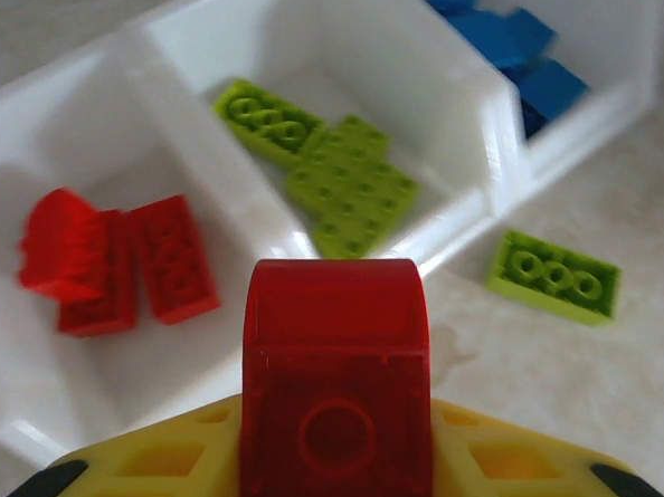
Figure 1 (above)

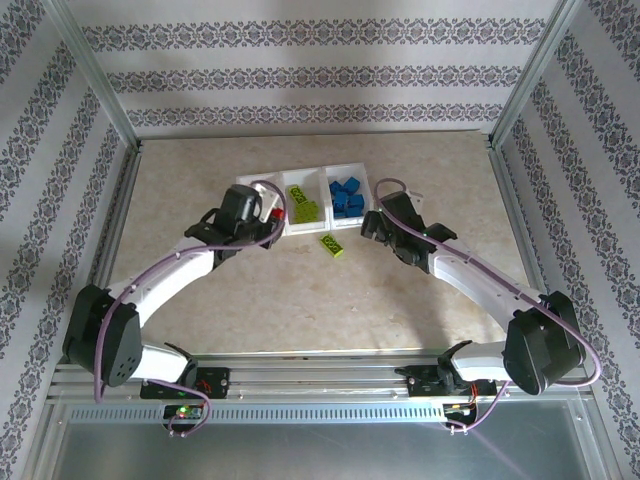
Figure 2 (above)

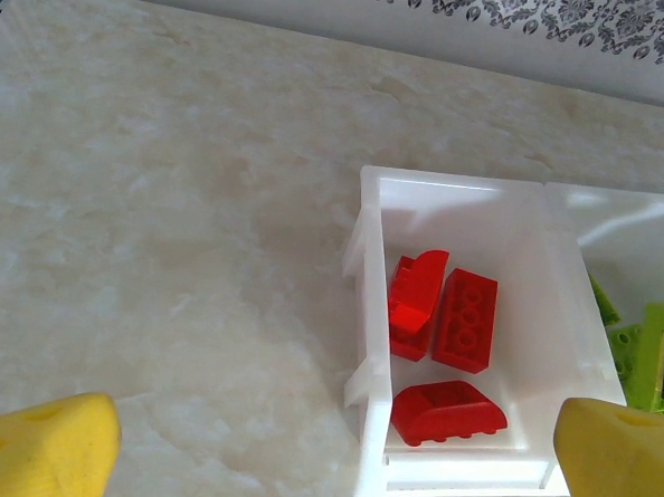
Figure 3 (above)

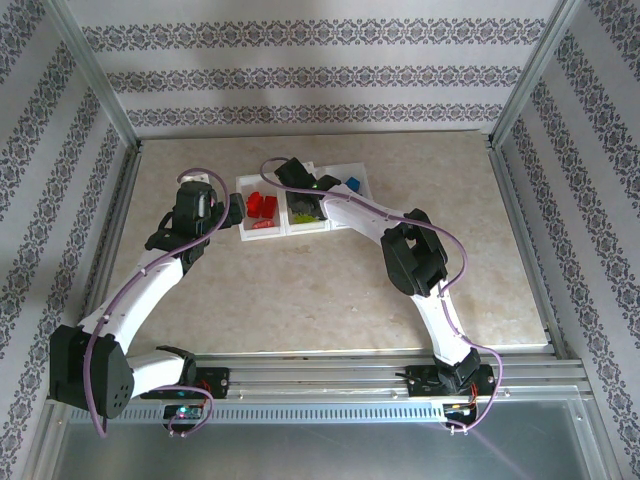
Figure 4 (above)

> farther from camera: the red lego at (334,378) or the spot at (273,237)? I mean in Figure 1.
the spot at (273,237)
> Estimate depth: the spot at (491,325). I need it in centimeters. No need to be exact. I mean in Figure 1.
24 centimetres
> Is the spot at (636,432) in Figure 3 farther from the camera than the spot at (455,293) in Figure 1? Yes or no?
no
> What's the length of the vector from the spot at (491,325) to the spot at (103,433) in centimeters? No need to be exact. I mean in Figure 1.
21 centimetres
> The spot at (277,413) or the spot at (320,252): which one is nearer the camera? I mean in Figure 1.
the spot at (277,413)
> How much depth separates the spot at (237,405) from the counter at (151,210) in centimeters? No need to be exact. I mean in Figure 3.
6 centimetres
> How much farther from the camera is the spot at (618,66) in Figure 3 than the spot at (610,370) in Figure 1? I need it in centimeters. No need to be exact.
23 centimetres
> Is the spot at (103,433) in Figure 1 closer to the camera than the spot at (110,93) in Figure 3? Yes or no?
yes
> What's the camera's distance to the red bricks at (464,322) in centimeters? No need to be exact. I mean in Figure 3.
29 centimetres
